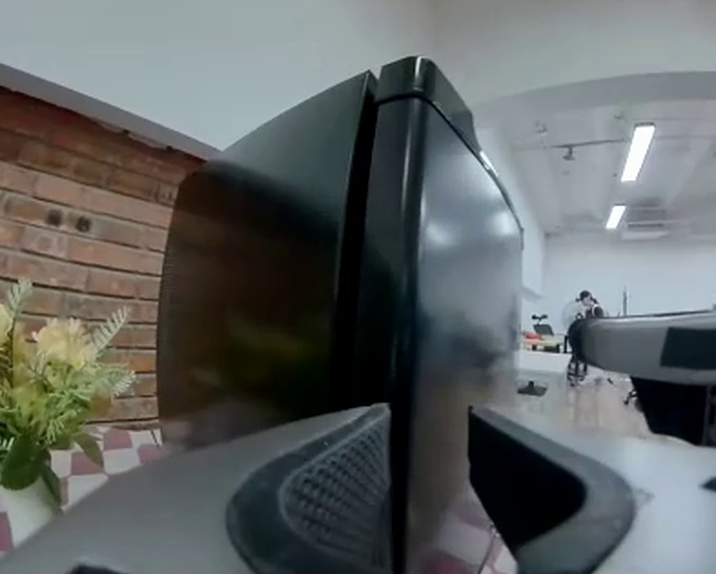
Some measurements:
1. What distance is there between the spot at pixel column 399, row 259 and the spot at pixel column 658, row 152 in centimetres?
Approx. 416 cm.
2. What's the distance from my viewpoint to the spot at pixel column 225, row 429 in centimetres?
Approx. 21 cm.
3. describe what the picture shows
A gripper is up close to a dark, glossy box-shaped object on a checked cloth, with a brick wall and flowers on the left and a bright white room on the right.
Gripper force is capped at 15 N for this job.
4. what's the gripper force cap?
15 N
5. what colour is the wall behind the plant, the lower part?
reddish brown
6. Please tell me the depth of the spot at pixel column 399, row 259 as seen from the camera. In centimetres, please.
Approx. 12 cm.
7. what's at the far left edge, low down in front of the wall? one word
flowers
